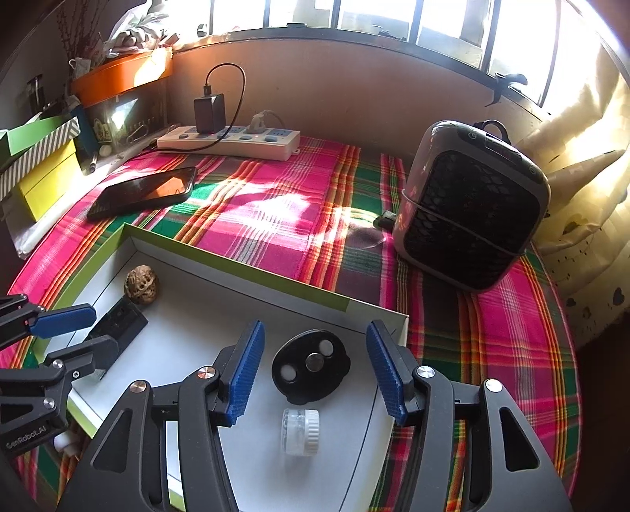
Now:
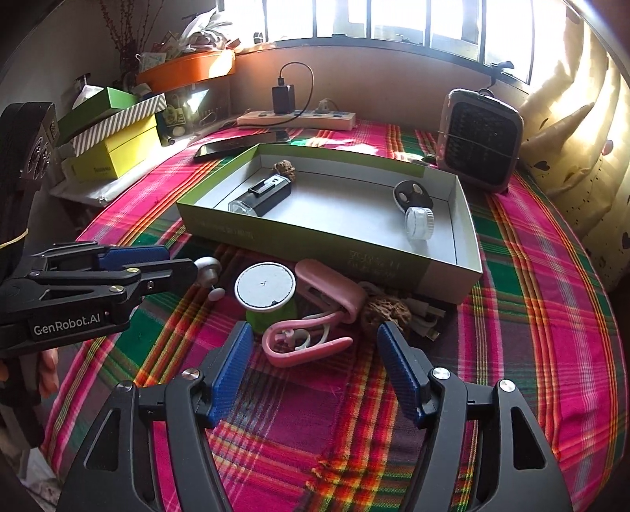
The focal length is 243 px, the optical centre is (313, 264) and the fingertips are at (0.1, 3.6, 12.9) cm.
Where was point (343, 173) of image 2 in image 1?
[225, 280]
